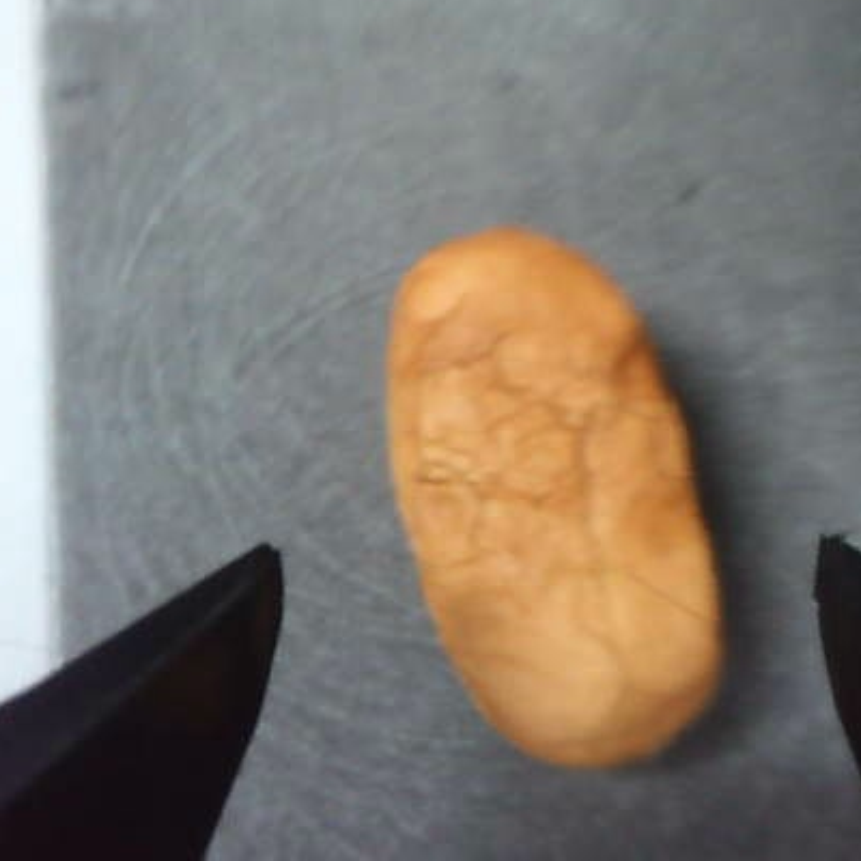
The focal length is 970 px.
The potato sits 1.3 inches from the gripper's fingertips.
